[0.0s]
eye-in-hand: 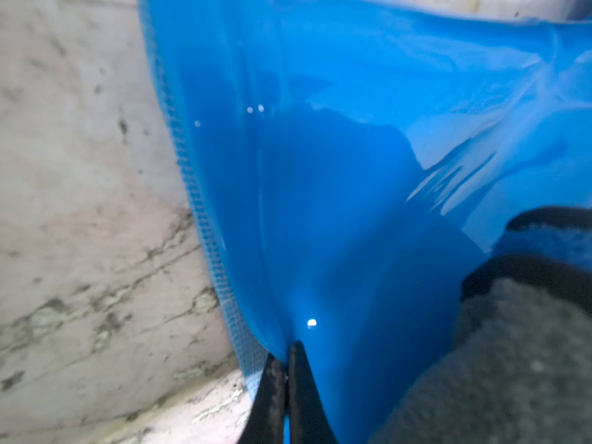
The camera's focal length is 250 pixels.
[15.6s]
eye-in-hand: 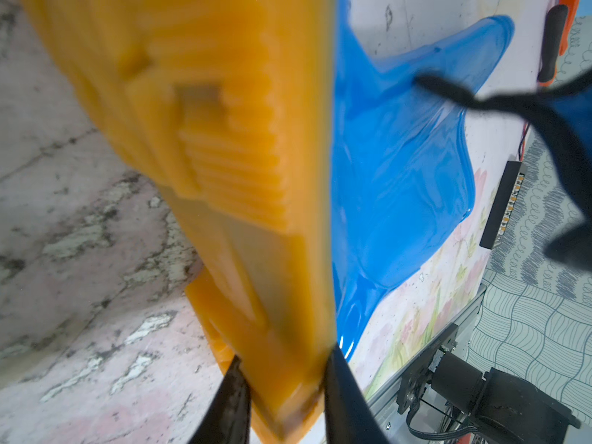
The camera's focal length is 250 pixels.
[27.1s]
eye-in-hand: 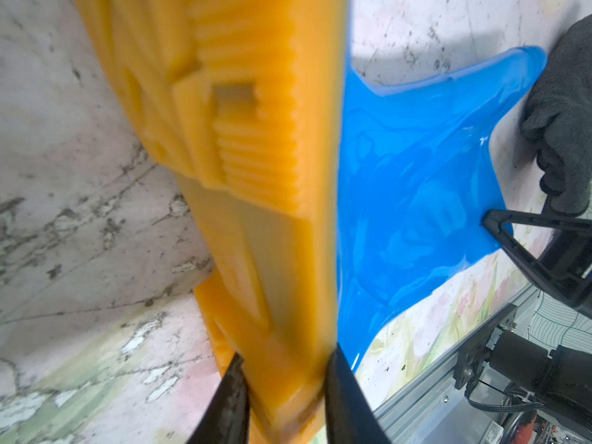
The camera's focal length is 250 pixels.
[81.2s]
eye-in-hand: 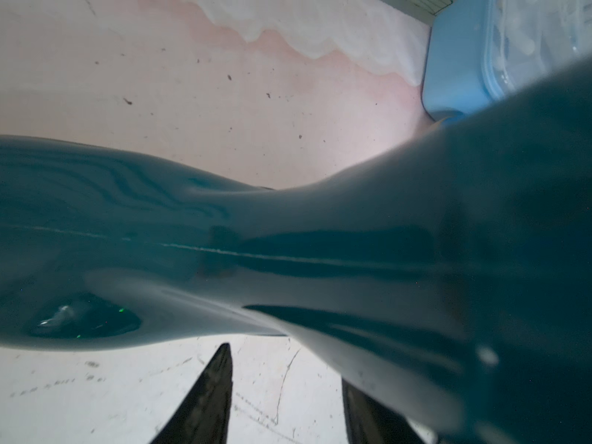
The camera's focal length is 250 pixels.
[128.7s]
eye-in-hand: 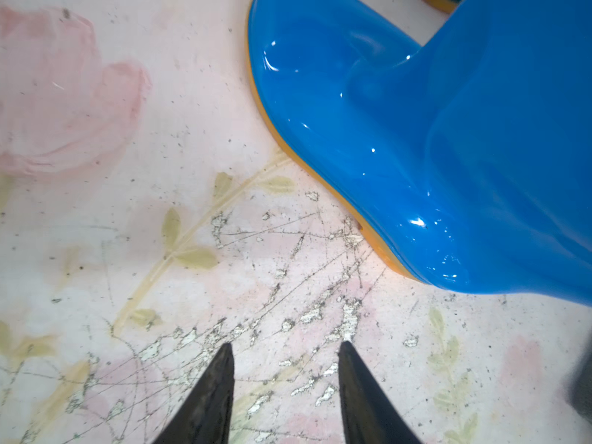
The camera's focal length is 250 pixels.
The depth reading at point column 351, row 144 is 17 cm.
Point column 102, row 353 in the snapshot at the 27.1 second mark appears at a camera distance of 10 cm.
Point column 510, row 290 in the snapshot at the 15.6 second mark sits 57 cm from the camera.
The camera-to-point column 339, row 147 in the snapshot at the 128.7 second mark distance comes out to 17 cm.
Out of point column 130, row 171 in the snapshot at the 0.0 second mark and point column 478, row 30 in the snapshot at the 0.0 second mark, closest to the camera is point column 130, row 171 in the snapshot at the 0.0 second mark.
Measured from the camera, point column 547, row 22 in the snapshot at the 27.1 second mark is 25 cm away.
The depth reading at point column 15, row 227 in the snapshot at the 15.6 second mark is 7 cm.
